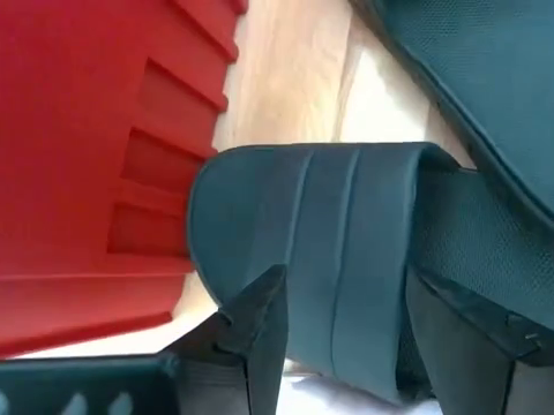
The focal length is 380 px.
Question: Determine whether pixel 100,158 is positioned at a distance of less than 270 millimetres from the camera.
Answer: yes

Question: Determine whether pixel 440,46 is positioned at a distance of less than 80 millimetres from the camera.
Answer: no

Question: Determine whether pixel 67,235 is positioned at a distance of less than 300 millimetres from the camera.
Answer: yes

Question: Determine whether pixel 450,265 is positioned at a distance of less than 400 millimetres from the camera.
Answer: yes

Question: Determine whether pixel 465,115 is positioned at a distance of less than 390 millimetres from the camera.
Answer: yes

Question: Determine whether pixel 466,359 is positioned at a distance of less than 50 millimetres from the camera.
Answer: no

